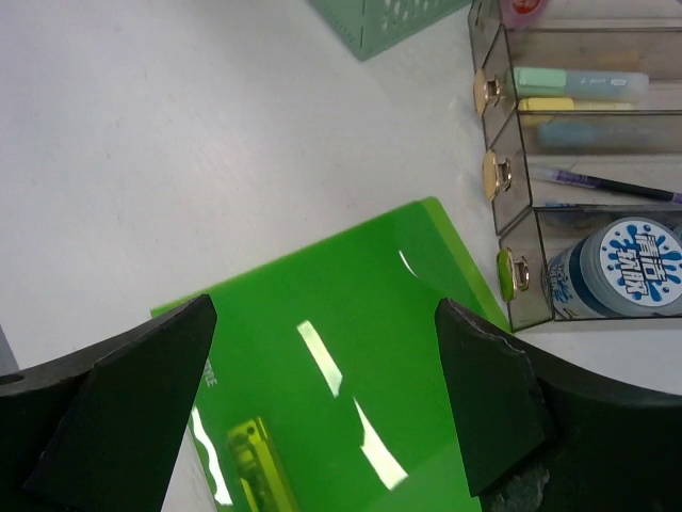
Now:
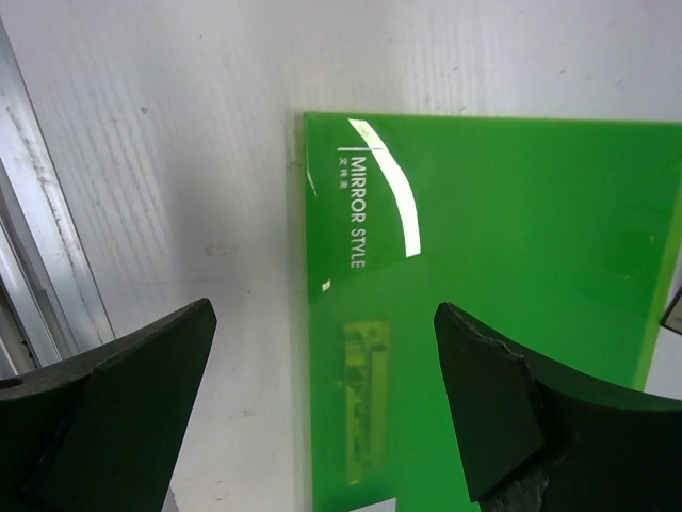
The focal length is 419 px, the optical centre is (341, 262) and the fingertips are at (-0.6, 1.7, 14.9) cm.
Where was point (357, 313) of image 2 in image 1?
[231, 420]
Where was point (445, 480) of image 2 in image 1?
out of view
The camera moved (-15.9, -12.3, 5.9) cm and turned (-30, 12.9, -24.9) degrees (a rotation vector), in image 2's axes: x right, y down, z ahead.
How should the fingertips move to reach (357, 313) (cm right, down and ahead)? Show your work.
Same point in image 1: (231, 420)
Lens distortion: small
With the camera's turn undone = (231, 420) rotated by (30, -12.9, 24.9) degrees = (114, 116)
Parallax in x = 114 − 357 = -243 px
Pixels from centre = 114 − 341 = -227 px
Depth = (focal length × move right − pixels from centre × move ahead) ÷ parallax = (419 × (-15.9) − (-227) × 5.9) ÷ (-243) = (-6662.1 − (-1339.3)) ÷ (-243) = -5322.8 ÷ (-243) = 21.9 cm
Right of the camera = (x − centre x) × depth ÷ focal length = (357 − 341) × 21.9 ÷ 419 = 0.8 cm
Down from the camera = (y − centre y) × depth ÷ focal length = (313 − 262) × 21.9 ÷ 419 = 2.7 cm
Offset = (right, down, depth) − fingertips = (0.8, 2.7, 21.9) − (-0.6, 1.7, 14.9) = (1.4, 1.0, 7.0) cm
Would the fingertips close on that exact spot? no
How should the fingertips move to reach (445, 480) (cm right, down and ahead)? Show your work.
Same point in image 1: out of view, so can't triangulate
Estimated depth ≈ 26.7 cm
Right of the camera ≈ 6.7 cm
Down from the camera ≈ 14.1 cm
Offset = (right, down, depth) − fingertips = (6.7, 14.1, 26.7) − (-0.6, 1.7, 14.9) = (7.3, 12.4, 11.8) cm
Would the fingertips close on that exact spot? no
